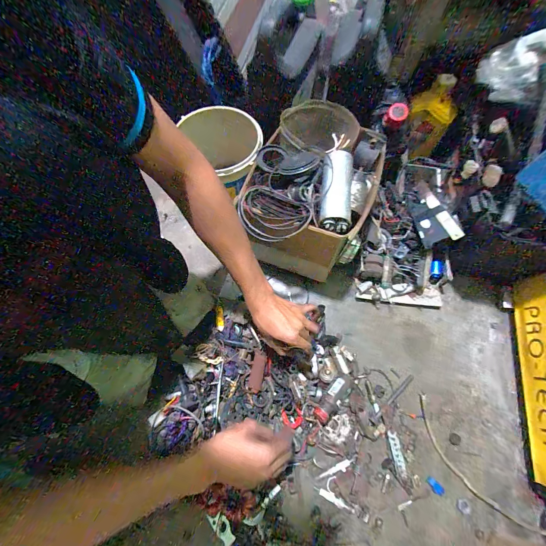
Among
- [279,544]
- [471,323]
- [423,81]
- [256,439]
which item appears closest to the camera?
[256,439]

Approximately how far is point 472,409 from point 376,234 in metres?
0.408

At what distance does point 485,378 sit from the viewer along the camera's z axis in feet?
1.760

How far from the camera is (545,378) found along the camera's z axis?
48.0 centimetres

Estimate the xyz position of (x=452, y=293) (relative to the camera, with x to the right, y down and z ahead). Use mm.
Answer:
(410, 46, 581)

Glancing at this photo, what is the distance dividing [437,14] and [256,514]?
0.793 meters

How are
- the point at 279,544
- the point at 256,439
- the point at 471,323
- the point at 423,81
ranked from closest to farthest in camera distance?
the point at 256,439
the point at 279,544
the point at 423,81
the point at 471,323

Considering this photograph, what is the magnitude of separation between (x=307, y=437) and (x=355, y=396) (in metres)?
0.122

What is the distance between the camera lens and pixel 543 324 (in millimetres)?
495

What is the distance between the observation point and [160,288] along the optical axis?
48.9cm

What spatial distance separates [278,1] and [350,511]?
3.070 feet

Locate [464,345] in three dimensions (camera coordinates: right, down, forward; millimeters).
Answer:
(420, 160, 558)

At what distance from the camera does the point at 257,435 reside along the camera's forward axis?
36.6 cm

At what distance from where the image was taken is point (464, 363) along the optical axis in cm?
54.9

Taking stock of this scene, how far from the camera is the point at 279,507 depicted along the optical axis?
0.446 meters

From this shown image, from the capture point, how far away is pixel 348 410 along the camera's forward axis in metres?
0.501

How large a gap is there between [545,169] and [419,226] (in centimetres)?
20.0

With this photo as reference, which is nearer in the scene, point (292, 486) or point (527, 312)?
point (292, 486)

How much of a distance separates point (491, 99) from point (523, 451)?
67.0 cm

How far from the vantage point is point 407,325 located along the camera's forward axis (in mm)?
569

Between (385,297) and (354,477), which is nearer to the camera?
(354,477)

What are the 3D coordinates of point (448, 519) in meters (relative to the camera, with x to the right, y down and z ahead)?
(0.312, 0.440, 0.454)
